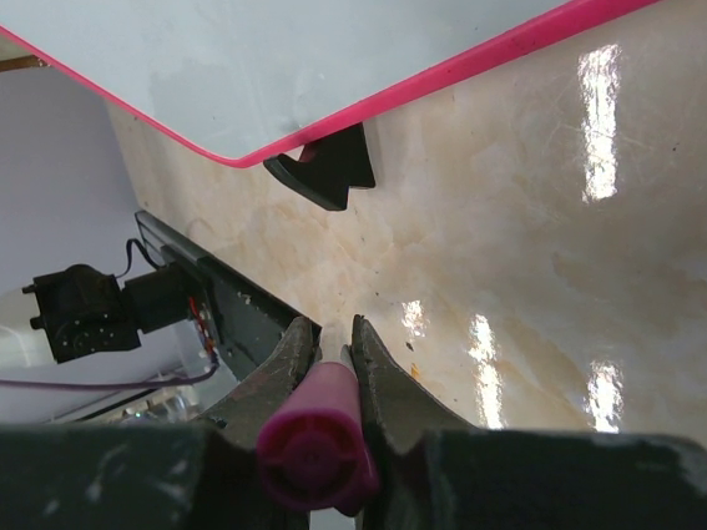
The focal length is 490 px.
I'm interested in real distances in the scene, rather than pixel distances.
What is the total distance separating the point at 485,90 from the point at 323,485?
0.097 meters

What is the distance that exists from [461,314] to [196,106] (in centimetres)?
12.1

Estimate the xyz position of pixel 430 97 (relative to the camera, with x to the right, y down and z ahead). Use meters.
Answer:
(0.022, -0.047, 0.136)

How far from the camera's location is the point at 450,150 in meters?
0.136

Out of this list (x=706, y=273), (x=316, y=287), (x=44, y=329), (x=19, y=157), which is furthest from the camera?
(x=19, y=157)

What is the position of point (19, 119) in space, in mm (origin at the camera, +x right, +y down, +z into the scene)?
(-475, -207, 679)

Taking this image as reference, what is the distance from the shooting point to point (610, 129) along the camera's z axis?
9.6 centimetres

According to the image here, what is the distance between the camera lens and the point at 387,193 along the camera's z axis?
17.0cm

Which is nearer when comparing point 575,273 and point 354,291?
point 575,273

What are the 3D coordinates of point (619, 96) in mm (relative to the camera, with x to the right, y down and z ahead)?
(51, -32, 92)

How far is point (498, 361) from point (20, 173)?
77.5 centimetres

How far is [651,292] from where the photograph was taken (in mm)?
101

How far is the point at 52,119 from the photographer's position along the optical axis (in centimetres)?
70.1

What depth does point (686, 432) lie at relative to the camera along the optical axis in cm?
10.5

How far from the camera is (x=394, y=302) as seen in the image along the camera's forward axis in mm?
193

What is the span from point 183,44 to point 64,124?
2.282ft

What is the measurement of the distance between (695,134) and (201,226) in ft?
1.324

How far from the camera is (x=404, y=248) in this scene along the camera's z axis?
173 mm

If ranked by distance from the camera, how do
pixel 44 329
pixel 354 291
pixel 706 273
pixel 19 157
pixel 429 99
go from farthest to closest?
pixel 19 157, pixel 44 329, pixel 354 291, pixel 429 99, pixel 706 273

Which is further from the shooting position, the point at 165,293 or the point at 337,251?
the point at 165,293

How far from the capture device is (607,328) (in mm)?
113

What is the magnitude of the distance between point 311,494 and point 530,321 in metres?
0.088

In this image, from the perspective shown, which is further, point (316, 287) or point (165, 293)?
point (165, 293)
